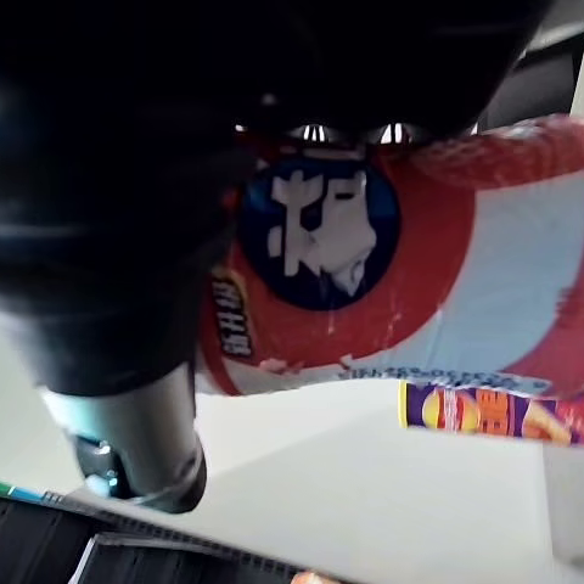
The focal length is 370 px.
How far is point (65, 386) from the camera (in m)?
0.070
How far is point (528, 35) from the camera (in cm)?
6.5
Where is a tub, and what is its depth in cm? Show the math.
Location: (448, 269)
Edge pixels: (416, 383), (419, 149)
Size in pixels = √((419 − 416)² + (383 − 149)²) = 234 px
Real size ≈ 4.9 cm
Distance = focal length × real size ÷ size in pixels = 370 × 4.9 ÷ 234 = 7.7 cm
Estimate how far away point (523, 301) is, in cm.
7.1
